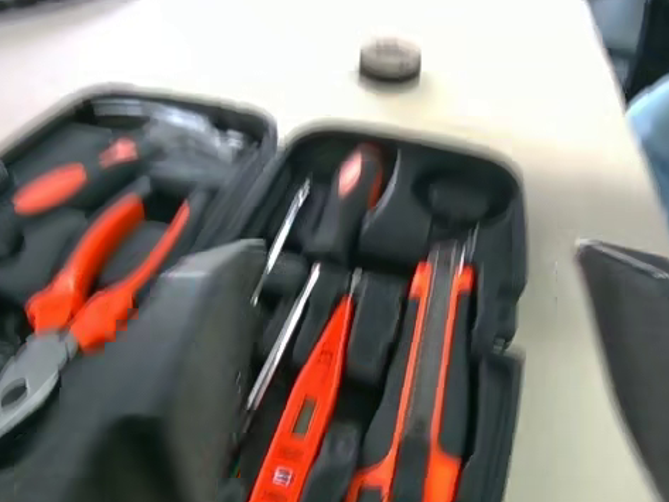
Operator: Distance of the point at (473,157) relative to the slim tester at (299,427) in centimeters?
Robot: about 18.9cm
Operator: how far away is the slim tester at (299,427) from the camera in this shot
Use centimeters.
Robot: about 21.3cm
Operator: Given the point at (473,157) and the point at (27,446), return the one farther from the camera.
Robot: the point at (473,157)
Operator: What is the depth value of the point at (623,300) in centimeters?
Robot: about 8.4cm
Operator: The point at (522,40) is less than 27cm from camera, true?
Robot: no
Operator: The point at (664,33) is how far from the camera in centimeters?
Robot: about 105.2cm
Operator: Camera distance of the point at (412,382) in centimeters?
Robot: about 22.5cm
